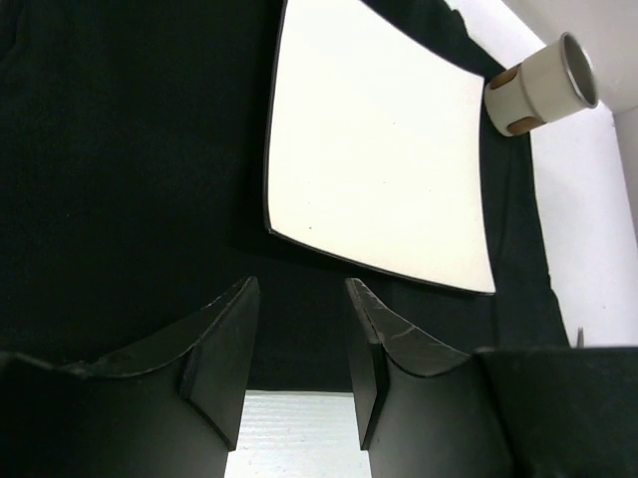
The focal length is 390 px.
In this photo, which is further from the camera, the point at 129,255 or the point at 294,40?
the point at 294,40

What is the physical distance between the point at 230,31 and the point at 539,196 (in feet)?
1.267

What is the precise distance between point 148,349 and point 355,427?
0.193 metres

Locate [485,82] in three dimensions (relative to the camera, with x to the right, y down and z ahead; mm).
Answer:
(178, -176, 419)

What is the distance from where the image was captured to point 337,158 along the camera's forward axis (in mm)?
257

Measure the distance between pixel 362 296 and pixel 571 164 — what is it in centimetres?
55.3

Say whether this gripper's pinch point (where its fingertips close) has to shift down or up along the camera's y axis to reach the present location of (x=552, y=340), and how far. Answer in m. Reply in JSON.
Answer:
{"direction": "down", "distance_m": 0.075}

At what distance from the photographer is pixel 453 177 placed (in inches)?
12.92

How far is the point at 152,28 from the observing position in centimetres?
21.0

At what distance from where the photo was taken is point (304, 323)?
8.87 inches

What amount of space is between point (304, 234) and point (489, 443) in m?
0.186

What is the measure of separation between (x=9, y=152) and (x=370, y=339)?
167 millimetres

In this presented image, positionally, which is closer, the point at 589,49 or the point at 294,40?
the point at 294,40

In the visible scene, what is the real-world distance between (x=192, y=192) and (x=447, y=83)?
0.837 ft

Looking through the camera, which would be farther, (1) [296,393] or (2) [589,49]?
(2) [589,49]

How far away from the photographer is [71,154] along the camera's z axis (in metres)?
0.173

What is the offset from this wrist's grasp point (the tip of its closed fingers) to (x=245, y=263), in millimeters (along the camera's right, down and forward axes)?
(-36, -6, 63)

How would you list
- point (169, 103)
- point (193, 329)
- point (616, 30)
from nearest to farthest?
point (193, 329)
point (169, 103)
point (616, 30)

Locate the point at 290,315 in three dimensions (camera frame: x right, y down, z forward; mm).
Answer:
(-18, 40, 221)

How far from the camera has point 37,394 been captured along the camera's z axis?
0.125 ft

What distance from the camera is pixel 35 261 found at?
156mm

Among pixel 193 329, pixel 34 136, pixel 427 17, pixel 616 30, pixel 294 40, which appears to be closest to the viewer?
pixel 193 329

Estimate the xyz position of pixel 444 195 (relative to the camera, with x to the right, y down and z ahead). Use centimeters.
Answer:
(10.0, -4.0, 31.7)

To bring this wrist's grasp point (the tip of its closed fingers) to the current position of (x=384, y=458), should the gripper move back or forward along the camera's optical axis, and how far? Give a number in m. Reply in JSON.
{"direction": "back", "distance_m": 0.076}

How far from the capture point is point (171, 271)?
7.42 inches

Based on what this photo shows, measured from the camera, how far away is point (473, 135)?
0.353 m

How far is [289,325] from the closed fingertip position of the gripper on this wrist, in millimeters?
77
